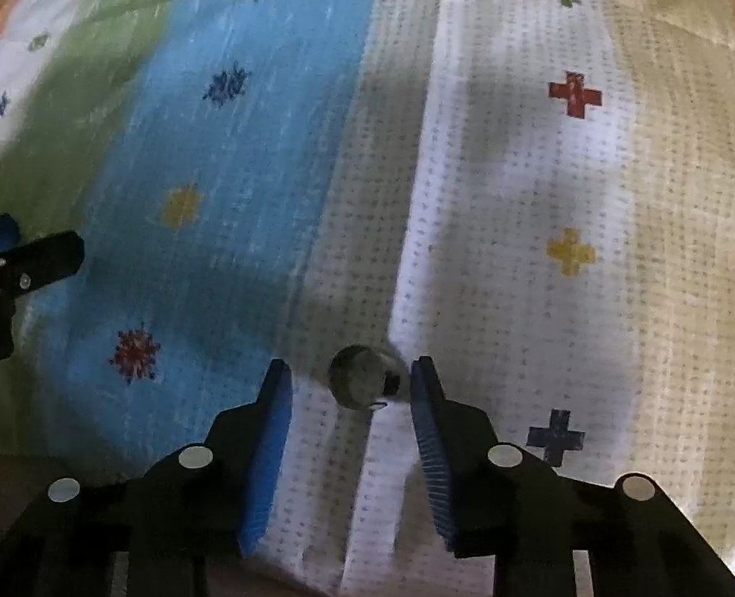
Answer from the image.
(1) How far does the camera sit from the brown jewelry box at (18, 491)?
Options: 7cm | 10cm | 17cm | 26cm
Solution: 10cm
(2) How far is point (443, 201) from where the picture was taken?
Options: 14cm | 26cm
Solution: 14cm
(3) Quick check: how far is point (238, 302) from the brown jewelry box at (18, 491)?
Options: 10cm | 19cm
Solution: 10cm
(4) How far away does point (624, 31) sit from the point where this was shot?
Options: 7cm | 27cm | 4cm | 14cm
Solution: 14cm
